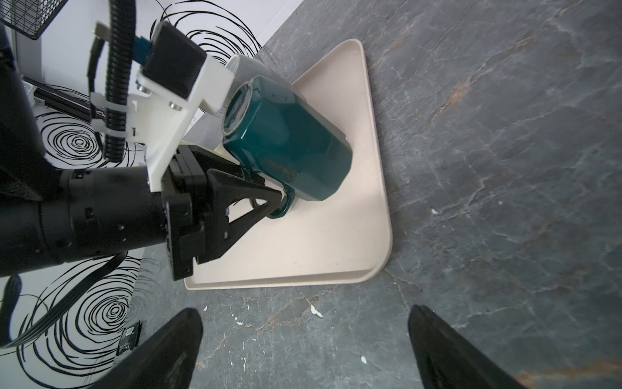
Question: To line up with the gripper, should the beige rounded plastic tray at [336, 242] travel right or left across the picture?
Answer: left

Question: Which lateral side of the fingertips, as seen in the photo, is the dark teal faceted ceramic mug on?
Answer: left

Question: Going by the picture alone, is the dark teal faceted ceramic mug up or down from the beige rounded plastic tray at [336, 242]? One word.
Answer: up

